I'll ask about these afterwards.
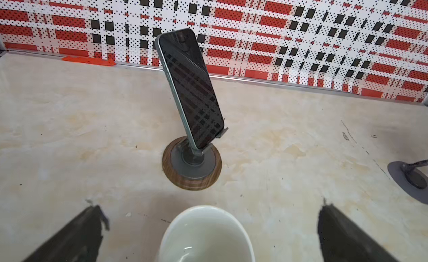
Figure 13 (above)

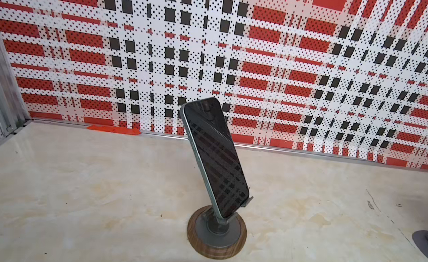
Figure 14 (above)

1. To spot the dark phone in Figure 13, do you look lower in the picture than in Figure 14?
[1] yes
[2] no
[2]
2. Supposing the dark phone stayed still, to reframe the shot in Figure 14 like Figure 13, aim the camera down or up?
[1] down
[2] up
[1]
